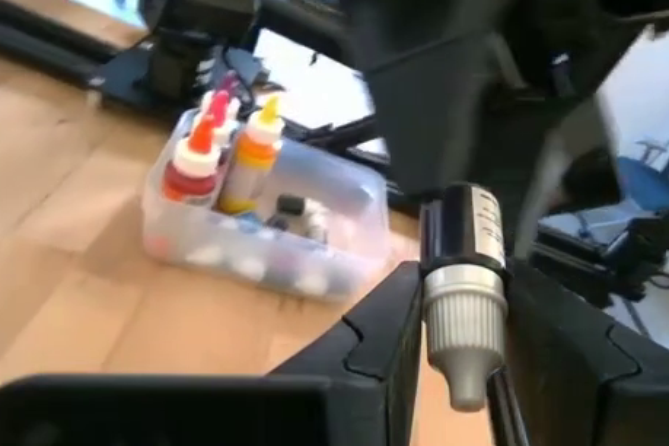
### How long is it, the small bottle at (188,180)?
about 5.0 cm

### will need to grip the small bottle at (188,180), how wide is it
about 2.9 cm

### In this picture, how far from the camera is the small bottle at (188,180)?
about 31.5 cm

